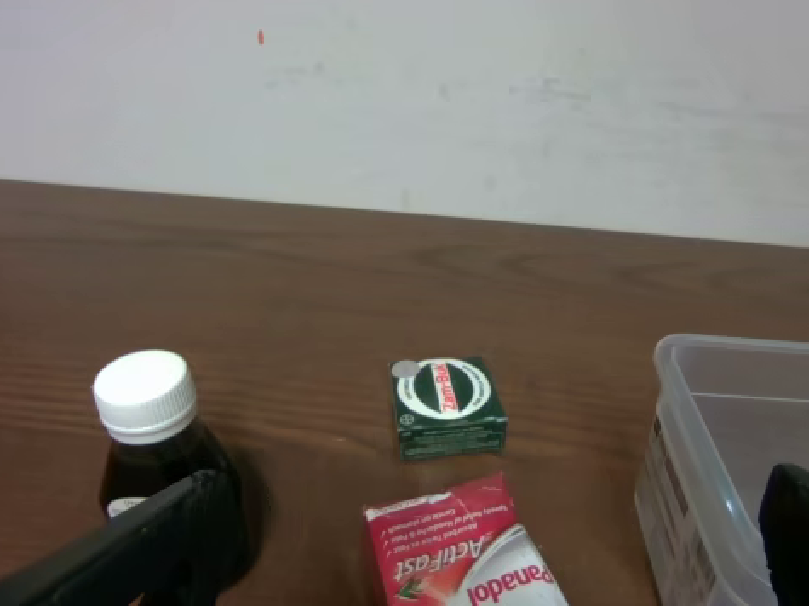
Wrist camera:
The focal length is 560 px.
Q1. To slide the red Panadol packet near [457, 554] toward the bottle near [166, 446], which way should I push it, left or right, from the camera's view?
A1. Left.

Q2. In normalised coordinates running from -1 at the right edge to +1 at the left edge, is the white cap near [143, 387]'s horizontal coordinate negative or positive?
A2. Positive.

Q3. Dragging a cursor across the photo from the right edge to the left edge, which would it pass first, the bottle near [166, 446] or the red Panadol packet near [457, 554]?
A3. The red Panadol packet.

